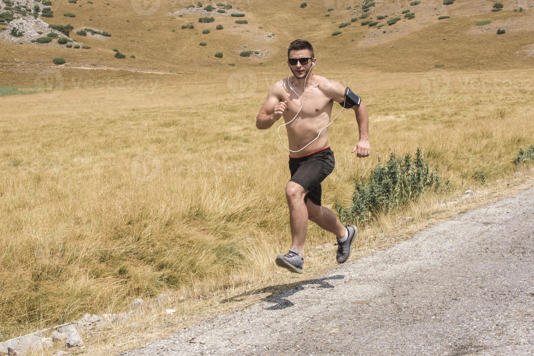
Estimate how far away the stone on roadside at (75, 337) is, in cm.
427.0
